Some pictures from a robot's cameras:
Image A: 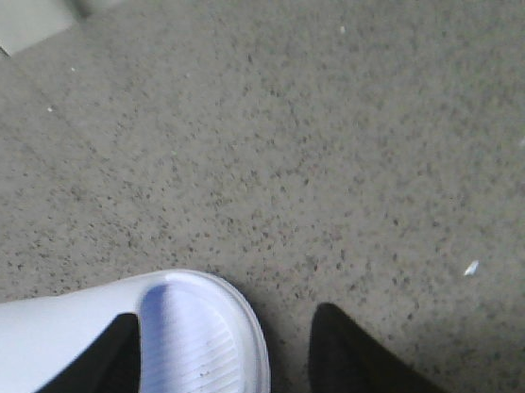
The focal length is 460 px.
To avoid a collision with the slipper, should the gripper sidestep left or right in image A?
right

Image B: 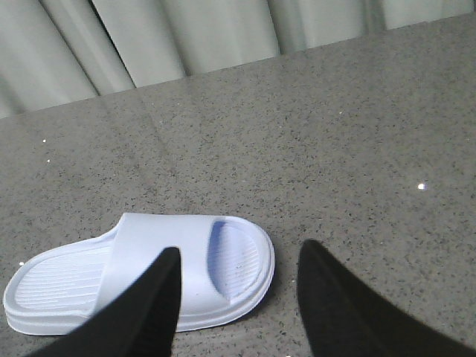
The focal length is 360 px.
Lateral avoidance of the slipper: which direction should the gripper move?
right

